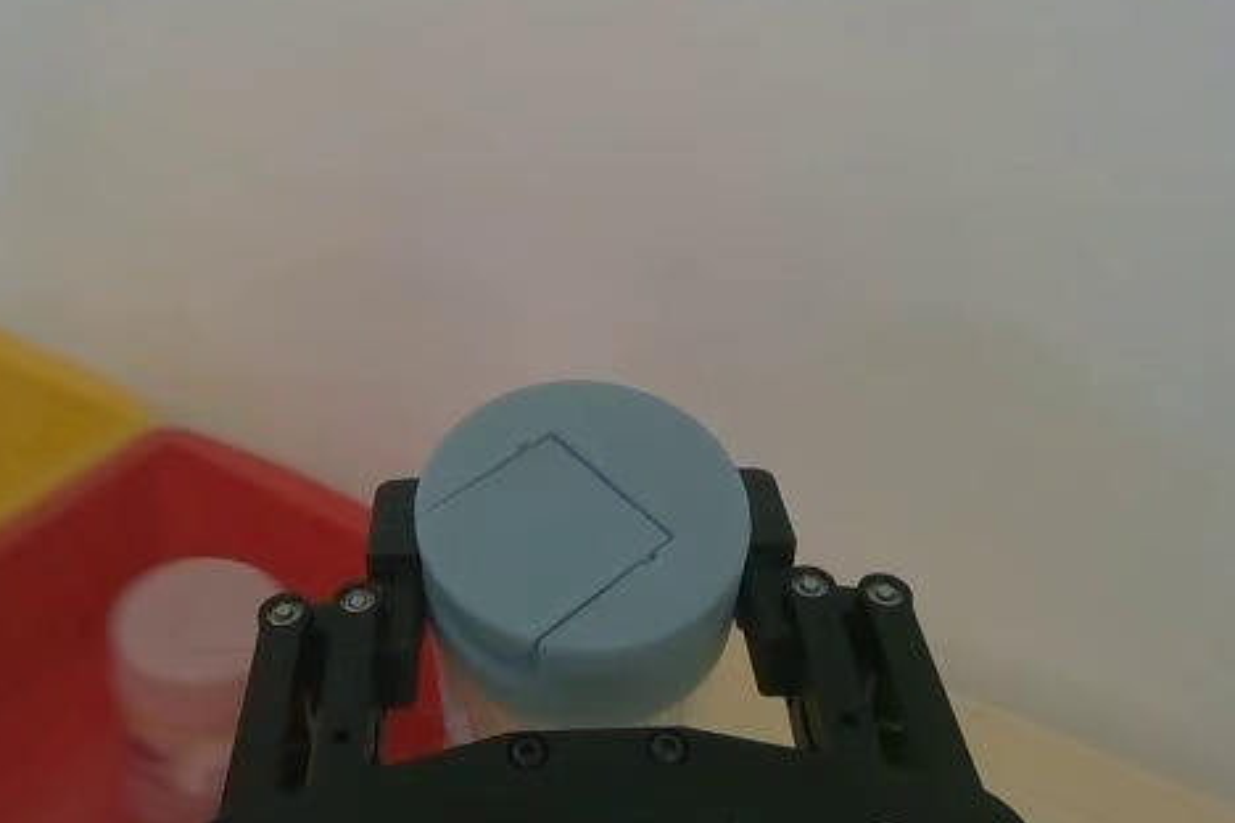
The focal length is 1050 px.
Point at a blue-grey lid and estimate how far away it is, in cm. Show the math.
Location: (571, 542)
Endpoints: (420, 551), (745, 551)
Apparent size = 745 - 420 = 325 px
Actual size: about 4.7 cm
Depth = focal length * actual size / apparent size = 1050 * 4.7 / 325 = 15.2 cm
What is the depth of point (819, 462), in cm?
38.4
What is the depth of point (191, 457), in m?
0.384
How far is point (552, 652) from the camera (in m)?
0.140
